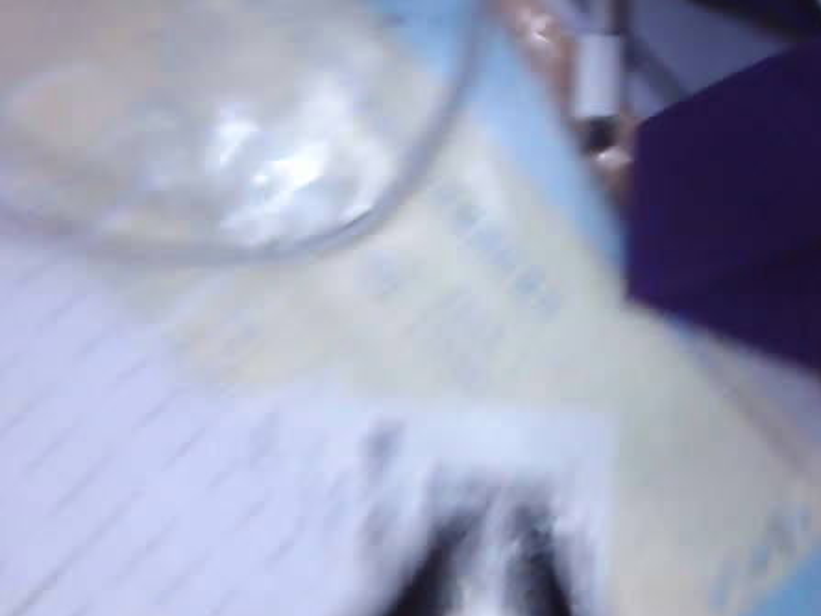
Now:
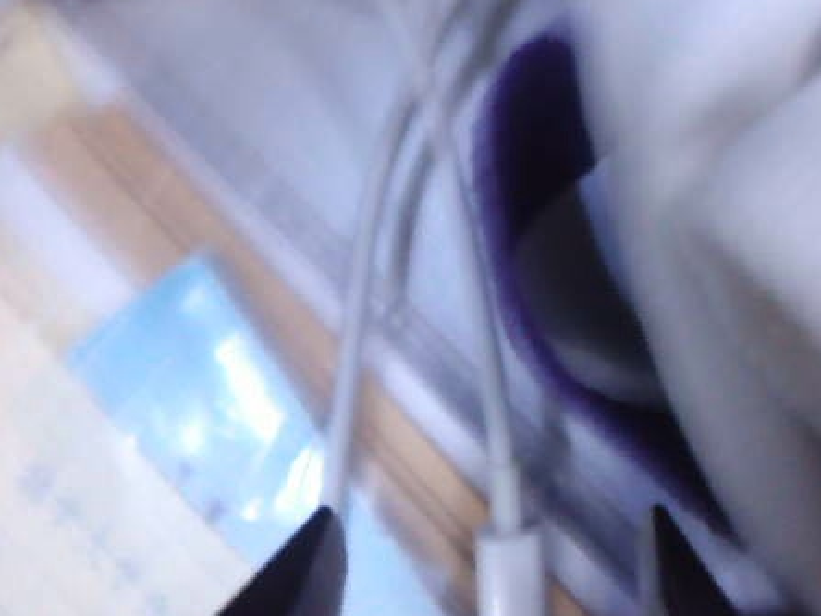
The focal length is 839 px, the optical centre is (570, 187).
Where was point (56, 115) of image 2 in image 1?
out of view
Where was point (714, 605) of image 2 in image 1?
on the gripper
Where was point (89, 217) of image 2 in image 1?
out of view
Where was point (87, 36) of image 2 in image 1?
out of view
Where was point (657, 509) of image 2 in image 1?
on the gripper
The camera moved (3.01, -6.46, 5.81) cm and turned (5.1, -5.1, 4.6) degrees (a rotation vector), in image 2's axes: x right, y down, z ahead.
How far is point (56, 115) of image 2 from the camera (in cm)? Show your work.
In image 1: out of view, so can't triangulate
Estimated depth: about 13.8 cm
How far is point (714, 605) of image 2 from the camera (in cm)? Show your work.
In image 1: it moves with the camera, so can't triangulate
Estimated depth: about 8.0 cm
